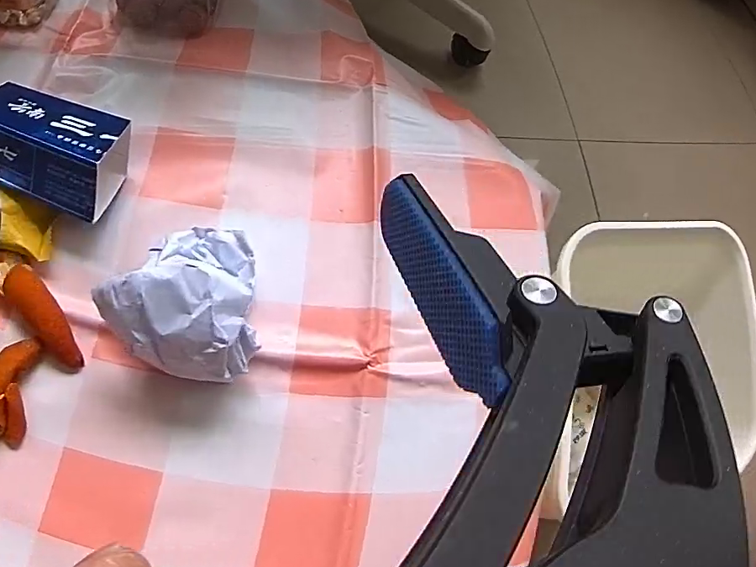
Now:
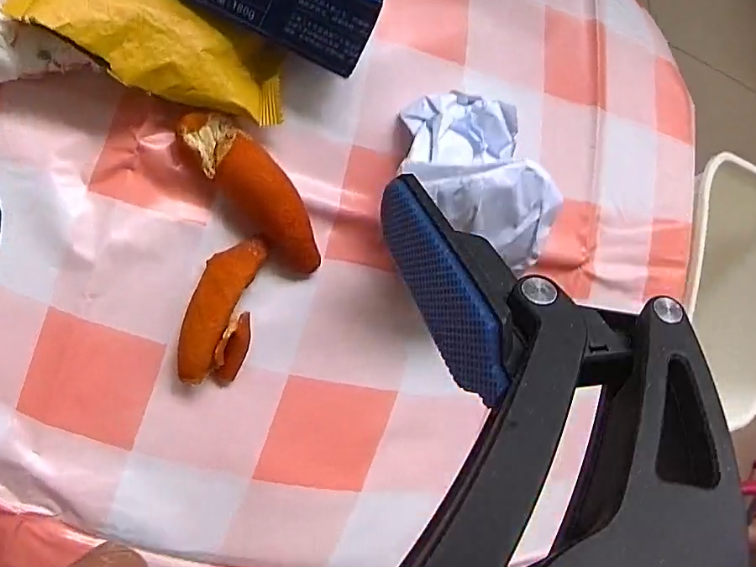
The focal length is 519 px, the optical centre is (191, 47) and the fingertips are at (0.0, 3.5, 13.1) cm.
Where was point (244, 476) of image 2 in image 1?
[32, 528]
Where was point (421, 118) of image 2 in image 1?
[158, 249]
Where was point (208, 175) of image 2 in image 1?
[1, 294]
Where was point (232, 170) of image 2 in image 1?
[12, 290]
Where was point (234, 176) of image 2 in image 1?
[14, 294]
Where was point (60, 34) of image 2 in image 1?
out of view
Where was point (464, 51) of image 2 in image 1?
[222, 198]
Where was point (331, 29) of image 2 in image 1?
[71, 188]
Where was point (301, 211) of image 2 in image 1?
[62, 320]
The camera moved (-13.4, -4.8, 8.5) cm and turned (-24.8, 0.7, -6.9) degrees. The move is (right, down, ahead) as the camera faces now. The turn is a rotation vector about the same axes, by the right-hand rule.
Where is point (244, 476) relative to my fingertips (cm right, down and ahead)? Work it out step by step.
Match in image 1: (32, 528)
Lens distortion: too large to triangulate
Depth by eye: about 17.4 cm
Right of the camera: about 2.4 cm
Down from the camera: about 19.5 cm
From the fingertips = (right, down, depth) - fingertips = (2.4, 19.5, 17.4) - (0.0, 3.5, 13.1) = (2.4, 16.0, 4.3) cm
Between the fingers? no
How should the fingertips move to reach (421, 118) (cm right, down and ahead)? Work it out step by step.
Match in image 1: (158, 249)
Lens distortion: too large to triangulate
Depth by eye: about 21.9 cm
Right of the camera: about 10.5 cm
Down from the camera: about 3.2 cm
From the fingertips = (right, down, depth) - fingertips = (10.5, 3.2, 21.9) - (0.0, 3.5, 13.1) = (10.5, -0.3, 8.8) cm
Between the fingers? no
